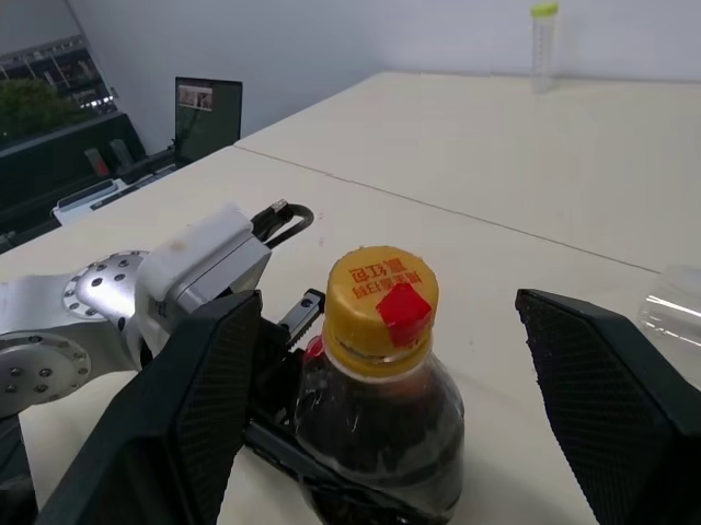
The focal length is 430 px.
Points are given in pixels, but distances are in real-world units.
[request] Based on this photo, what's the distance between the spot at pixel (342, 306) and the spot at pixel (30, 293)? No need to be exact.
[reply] Approximately 8in.
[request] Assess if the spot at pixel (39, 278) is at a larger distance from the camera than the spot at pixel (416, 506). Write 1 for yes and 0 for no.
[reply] 1
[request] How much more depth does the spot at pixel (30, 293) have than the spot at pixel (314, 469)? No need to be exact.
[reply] Estimated 4in.
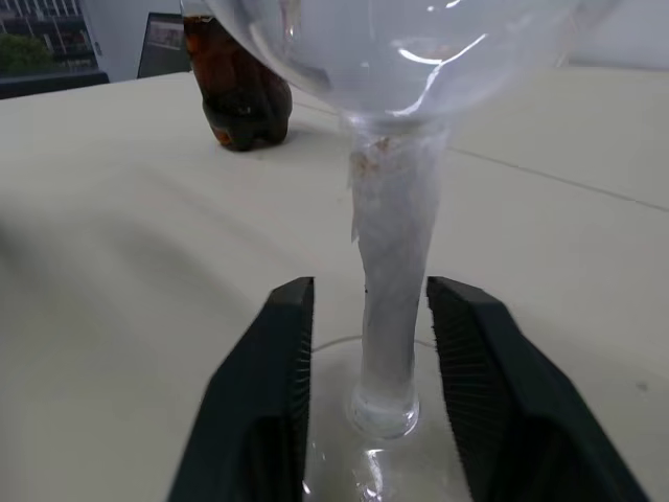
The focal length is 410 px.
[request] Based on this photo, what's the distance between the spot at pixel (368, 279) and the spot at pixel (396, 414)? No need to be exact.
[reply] Approximately 2in.
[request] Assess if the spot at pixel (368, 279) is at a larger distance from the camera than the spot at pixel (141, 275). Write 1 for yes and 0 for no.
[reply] 0
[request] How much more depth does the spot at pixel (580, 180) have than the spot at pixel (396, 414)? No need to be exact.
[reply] Estimated 6in.
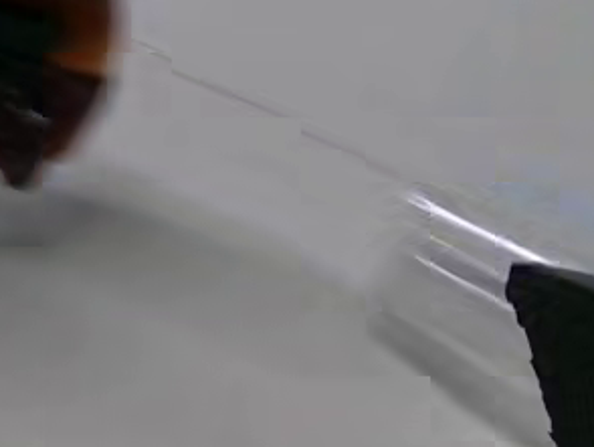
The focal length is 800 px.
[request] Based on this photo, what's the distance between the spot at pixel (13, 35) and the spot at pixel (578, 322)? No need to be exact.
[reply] Approximately 8in.
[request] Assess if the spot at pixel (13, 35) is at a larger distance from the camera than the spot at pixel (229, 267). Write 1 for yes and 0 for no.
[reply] 0
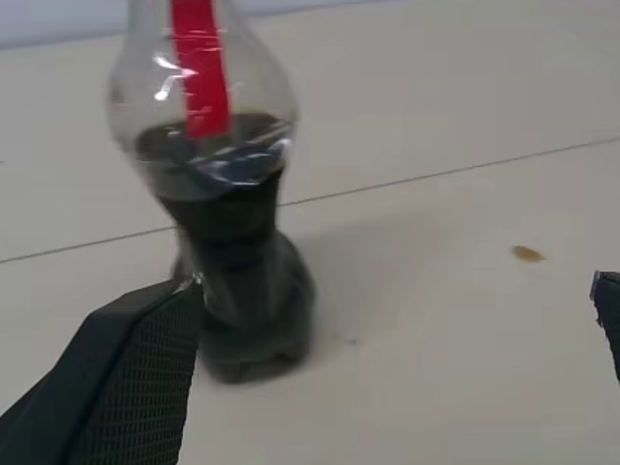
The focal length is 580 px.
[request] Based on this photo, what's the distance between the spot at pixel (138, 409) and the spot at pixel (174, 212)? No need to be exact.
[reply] Approximately 4in.
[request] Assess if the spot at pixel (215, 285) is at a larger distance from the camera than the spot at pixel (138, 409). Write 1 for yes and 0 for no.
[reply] 1
